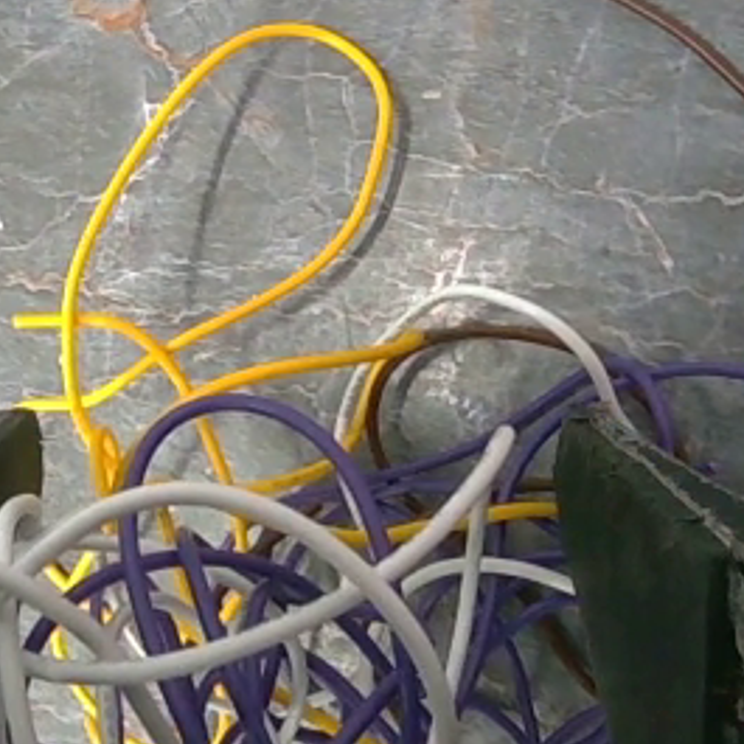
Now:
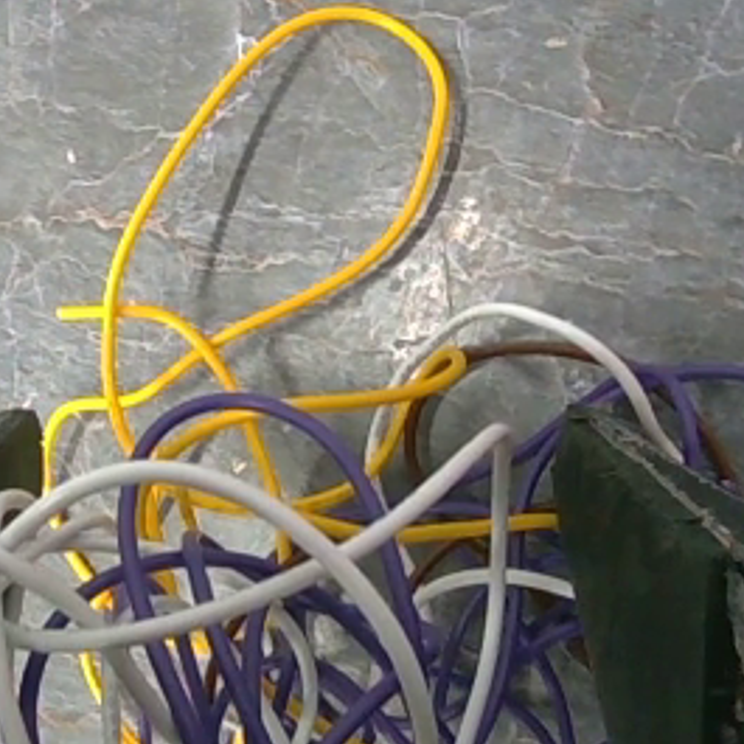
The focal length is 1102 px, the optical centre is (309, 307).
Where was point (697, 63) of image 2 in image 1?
[559, 106]
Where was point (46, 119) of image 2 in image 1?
out of view
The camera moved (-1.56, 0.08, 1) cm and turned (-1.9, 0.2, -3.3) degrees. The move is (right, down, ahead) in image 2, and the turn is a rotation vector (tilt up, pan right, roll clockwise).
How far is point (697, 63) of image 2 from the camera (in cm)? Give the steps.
Same point in image 1: (559, 106)
Lens distortion: small
Without the rotation = (559, 106) rotated by (1.9, -0.2, 3.3) degrees = (569, 83)
Parallax in x = 569 - 697 = -128 px
Pixels from centre = 569 - 309 = 260 px
Depth = (focal length · move right - pixels from centre · move ahead) / parallax = (1102 · (-1.56) - 260 · 1) / (-128) = (-1719.12 - 260) / (-128) = -1979.12 / (-128) = 15.5 cm
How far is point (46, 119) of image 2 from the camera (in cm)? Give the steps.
Same point in image 1: out of view, so can't triangulate
Depth ≈ 19.8 cm
